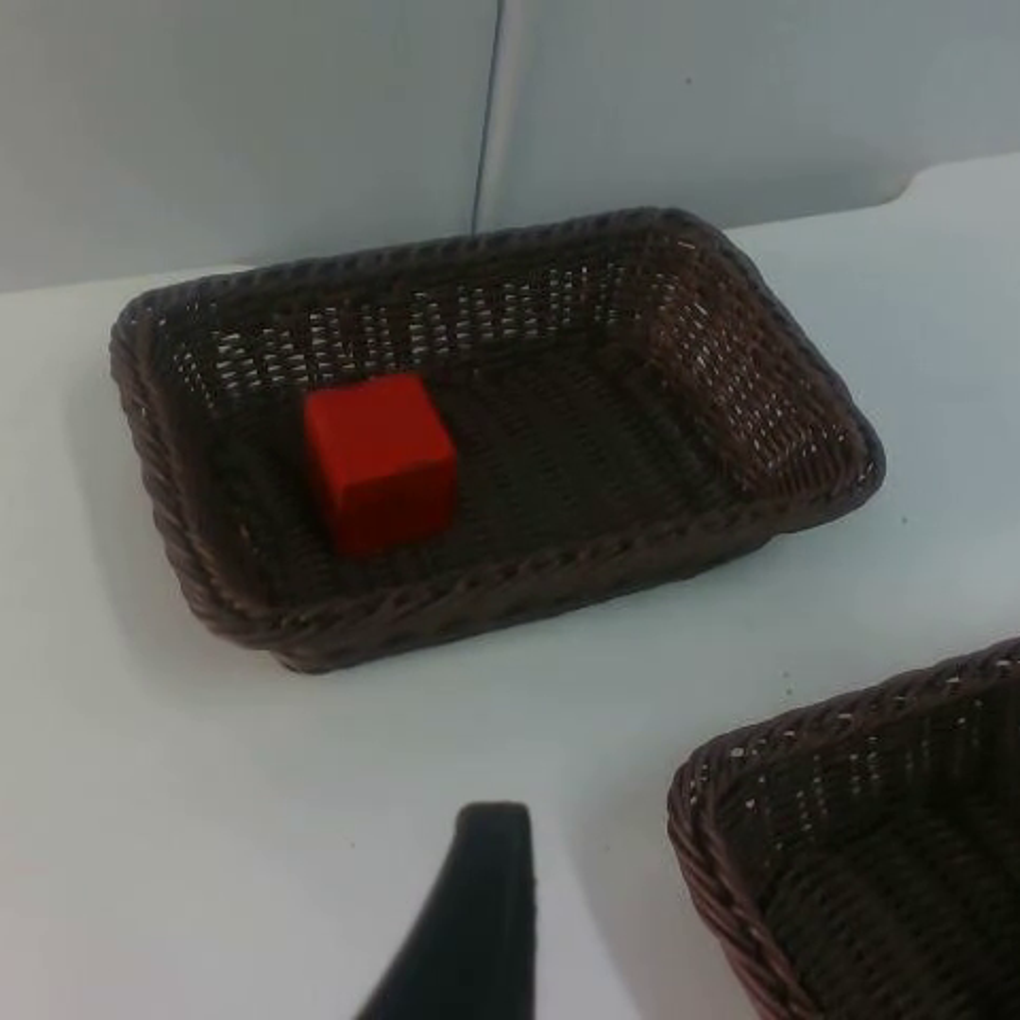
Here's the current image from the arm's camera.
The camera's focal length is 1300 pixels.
Ignore everything else; how wide is the red cube? Roughly is fine. 59 mm
In this picture, how far from the camera is the red cube? Roughly is fine. 515 mm
